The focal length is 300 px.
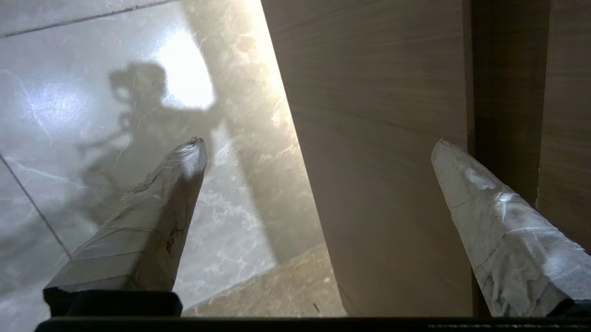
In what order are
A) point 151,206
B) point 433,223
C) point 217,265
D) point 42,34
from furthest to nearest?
point 217,265
point 42,34
point 433,223
point 151,206

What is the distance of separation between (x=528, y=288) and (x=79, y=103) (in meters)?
0.58

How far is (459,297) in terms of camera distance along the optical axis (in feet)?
0.59

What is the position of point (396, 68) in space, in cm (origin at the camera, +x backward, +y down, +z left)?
(-16.2, -5.5, -5.4)

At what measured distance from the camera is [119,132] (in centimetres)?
50.2

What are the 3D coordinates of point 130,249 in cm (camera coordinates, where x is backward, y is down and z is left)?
(-7.2, 2.0, 4.1)

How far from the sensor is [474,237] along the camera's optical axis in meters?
0.08

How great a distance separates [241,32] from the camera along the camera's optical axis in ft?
1.76

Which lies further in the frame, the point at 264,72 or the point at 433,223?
the point at 264,72

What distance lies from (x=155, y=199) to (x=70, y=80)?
0.51 meters

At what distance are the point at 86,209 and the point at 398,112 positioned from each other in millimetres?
557

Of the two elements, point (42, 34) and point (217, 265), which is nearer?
point (42, 34)

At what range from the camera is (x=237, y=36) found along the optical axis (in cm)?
53.5

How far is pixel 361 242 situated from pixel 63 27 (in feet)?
1.71

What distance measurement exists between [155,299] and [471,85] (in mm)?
145

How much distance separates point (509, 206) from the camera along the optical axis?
76 mm

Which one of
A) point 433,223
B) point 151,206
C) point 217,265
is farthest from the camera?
point 217,265

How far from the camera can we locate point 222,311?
62.7cm

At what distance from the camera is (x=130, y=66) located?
0.48 meters

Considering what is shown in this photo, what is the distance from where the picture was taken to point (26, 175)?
0.47 meters

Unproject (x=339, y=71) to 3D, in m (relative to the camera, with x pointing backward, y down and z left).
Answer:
(-0.216, -0.071, -0.030)

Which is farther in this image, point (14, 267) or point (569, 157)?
point (14, 267)

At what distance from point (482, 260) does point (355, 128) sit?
0.15 meters
